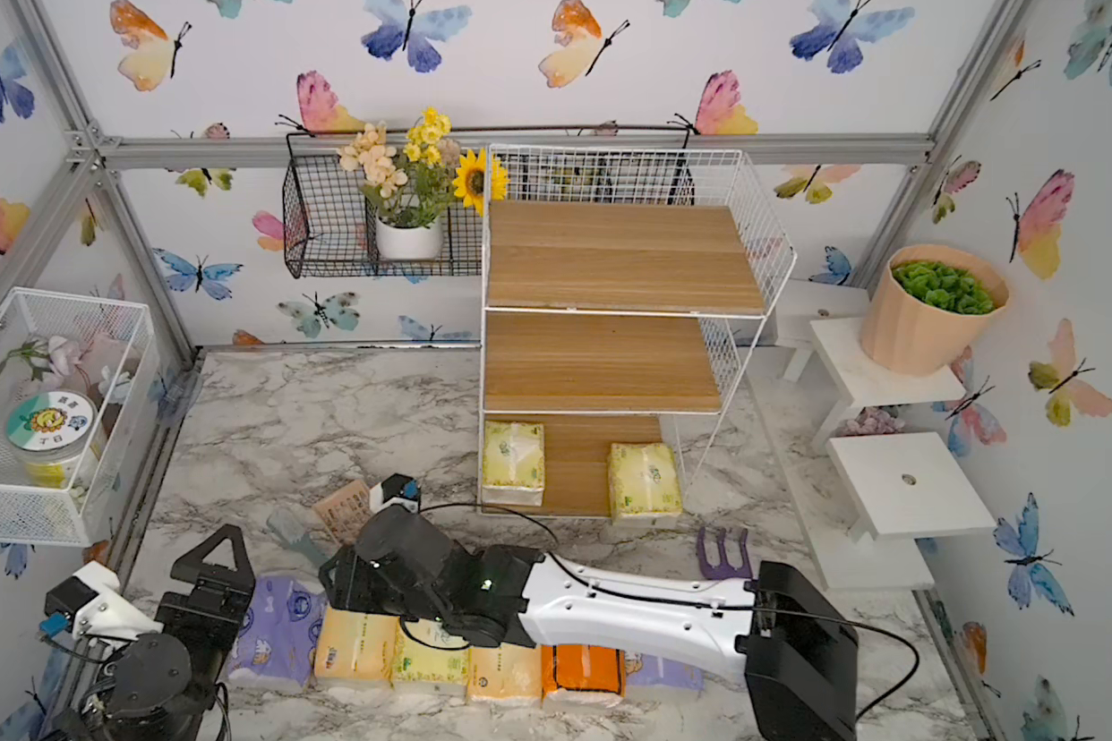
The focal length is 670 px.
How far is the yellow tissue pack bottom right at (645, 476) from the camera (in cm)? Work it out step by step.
Edges: (645, 441), (645, 512)
Real size ≈ 11.0 cm
Size in pixels = 512 - 441 = 71 px
Distance = focal length · real size / size in pixels = 670 · 11.0 / 71 = 103.8 cm
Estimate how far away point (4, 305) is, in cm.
72.6
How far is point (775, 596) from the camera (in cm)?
47.8
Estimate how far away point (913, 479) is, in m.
0.863
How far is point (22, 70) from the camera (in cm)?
84.0
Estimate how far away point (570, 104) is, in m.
0.928
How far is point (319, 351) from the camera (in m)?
1.245
